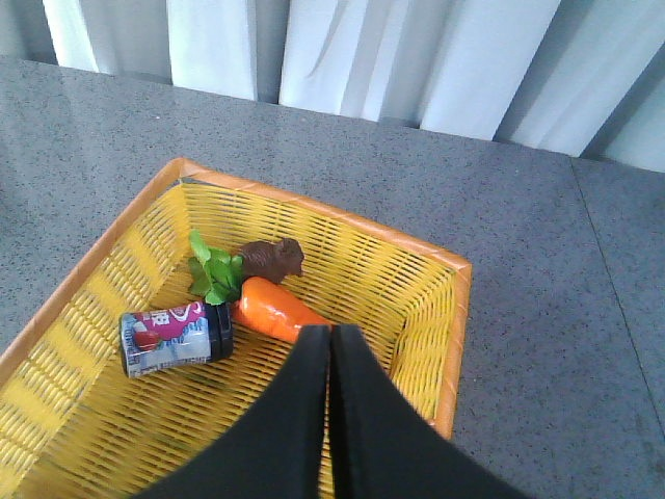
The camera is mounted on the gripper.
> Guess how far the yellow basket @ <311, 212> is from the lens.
Around 18.0 in.
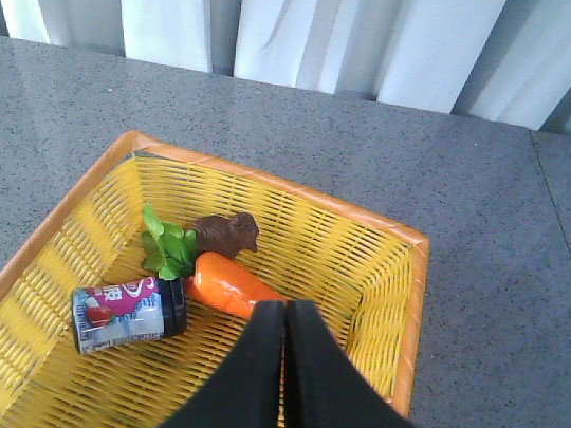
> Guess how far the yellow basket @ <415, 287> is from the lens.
Around 16.6 in.
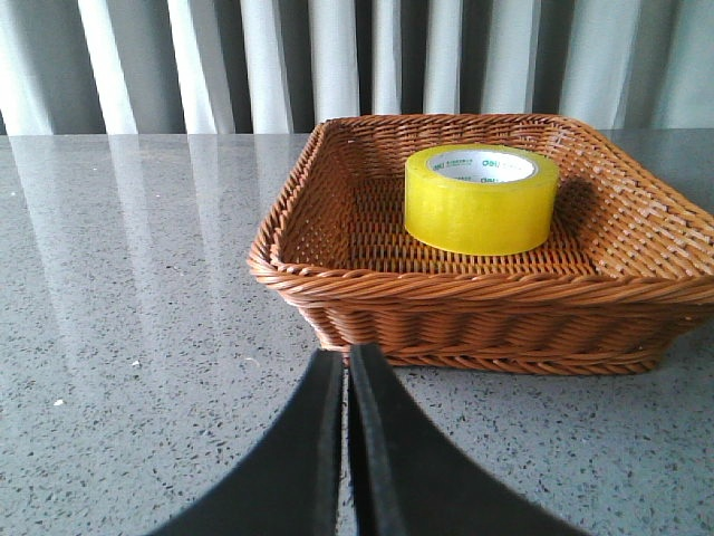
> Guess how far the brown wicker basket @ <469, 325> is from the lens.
Around 10.5 in.
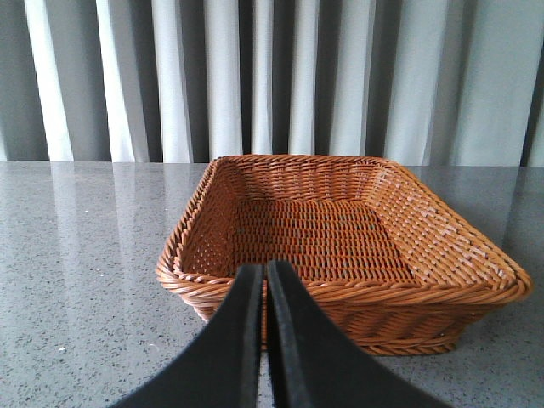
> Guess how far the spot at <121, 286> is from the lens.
Around 15.1 in.
